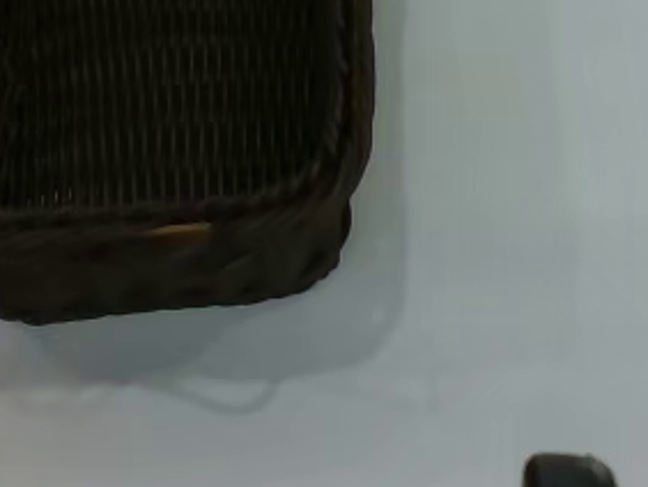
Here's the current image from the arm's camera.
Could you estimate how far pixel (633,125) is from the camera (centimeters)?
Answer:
56.4 centimeters
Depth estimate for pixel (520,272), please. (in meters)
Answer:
0.535 meters
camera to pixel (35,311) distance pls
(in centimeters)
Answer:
52.0 centimeters
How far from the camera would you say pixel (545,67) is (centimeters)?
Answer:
58.1 centimeters
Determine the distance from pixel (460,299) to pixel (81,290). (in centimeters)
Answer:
14.1 centimeters
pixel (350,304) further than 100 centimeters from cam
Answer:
nope
